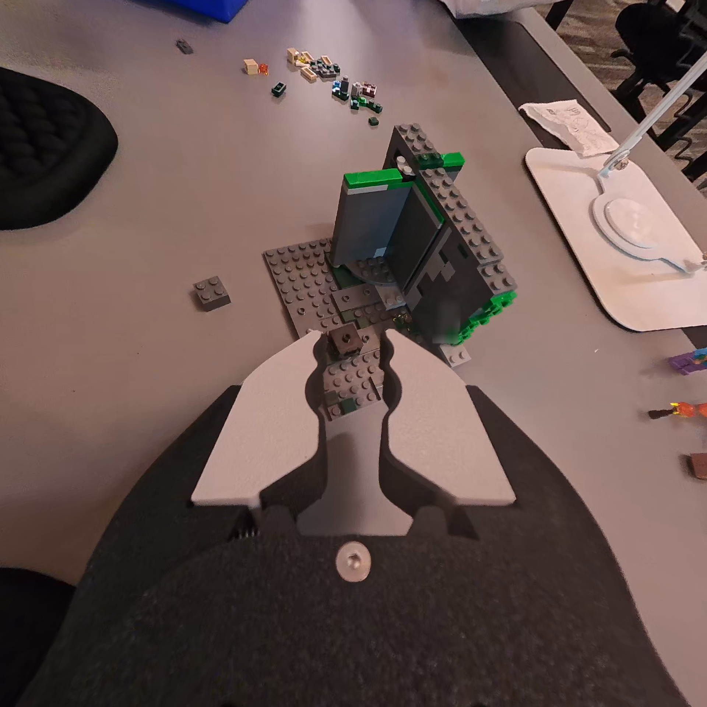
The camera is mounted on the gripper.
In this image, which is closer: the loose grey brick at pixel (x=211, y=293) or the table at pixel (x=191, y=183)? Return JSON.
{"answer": "loose grey brick"}

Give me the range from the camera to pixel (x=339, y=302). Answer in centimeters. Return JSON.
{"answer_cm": 20.3}

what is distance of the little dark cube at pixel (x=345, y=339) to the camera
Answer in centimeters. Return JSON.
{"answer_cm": 17.8}

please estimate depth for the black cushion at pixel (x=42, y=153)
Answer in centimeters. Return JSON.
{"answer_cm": 18.9}

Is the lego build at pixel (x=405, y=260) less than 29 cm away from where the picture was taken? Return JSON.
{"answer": true}

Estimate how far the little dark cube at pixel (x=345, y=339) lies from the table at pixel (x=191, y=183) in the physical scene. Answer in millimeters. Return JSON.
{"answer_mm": 175}

